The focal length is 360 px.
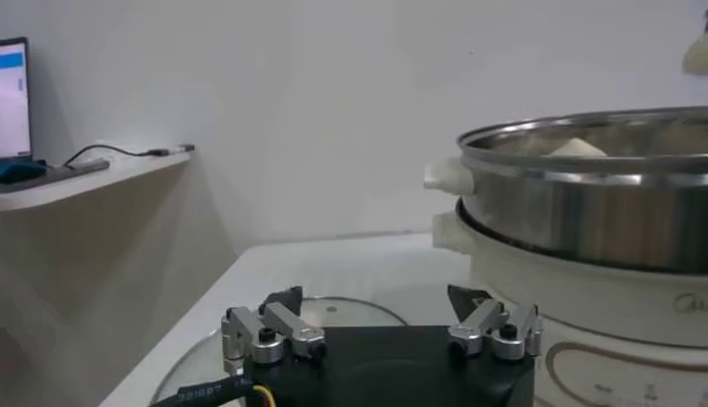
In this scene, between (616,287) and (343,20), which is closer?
(616,287)

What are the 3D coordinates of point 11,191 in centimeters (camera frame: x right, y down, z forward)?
(-41.2, -1.8, 42.9)

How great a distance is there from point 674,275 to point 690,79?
1.956 ft

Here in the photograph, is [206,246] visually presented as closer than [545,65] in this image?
No

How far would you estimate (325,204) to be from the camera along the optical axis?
731 millimetres

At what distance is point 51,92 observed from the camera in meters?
0.717

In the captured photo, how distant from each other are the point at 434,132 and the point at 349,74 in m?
0.187

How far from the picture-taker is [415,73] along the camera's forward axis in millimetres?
643

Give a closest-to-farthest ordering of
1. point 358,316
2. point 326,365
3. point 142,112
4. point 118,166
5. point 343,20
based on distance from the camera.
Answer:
point 326,365
point 358,316
point 118,166
point 343,20
point 142,112

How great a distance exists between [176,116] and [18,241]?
0.501 meters

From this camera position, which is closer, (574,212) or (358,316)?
(574,212)

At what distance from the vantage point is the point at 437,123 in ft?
2.181

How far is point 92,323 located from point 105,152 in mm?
499

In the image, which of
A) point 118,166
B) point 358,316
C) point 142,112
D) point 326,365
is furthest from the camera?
point 142,112

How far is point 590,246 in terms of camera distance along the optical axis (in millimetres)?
240

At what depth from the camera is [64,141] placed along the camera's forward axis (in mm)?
743

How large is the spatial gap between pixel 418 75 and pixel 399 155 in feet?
0.477

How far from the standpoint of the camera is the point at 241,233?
2.509 ft

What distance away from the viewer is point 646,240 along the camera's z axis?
220 millimetres

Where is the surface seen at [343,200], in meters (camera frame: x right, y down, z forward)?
(-0.028, -0.012, 0.726)

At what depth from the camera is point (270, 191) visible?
2.407 feet

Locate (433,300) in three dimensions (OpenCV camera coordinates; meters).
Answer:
(0.102, 0.126, 0.491)

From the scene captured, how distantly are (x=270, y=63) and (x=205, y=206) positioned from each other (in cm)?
31.8
